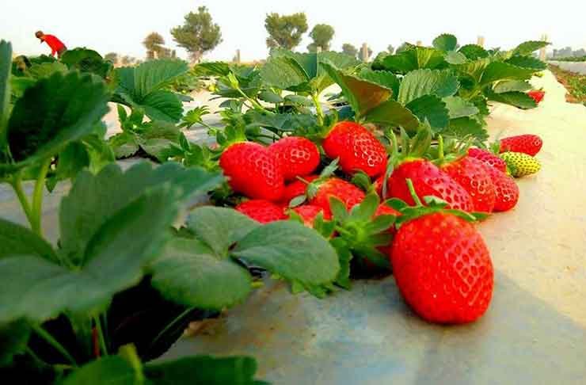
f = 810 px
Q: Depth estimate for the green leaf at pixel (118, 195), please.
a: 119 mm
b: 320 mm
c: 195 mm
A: b: 320 mm
